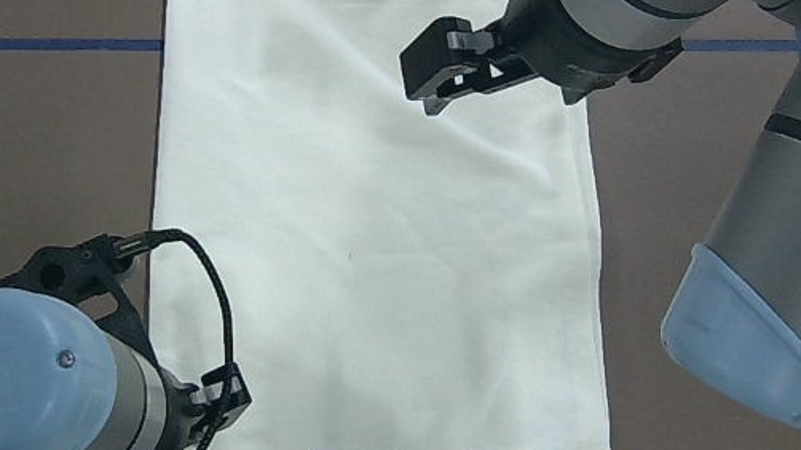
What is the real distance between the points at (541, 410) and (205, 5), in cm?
40.7
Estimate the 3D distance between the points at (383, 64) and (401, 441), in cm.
29.4
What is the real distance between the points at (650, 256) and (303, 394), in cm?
28.2
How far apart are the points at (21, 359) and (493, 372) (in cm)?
42.0
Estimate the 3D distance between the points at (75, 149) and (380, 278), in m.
0.26
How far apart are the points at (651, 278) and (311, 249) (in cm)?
25.5
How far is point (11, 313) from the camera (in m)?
0.46
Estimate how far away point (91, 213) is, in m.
0.85
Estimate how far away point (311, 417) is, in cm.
77.7
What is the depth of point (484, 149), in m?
0.85
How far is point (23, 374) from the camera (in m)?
0.45
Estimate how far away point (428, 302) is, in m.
0.82
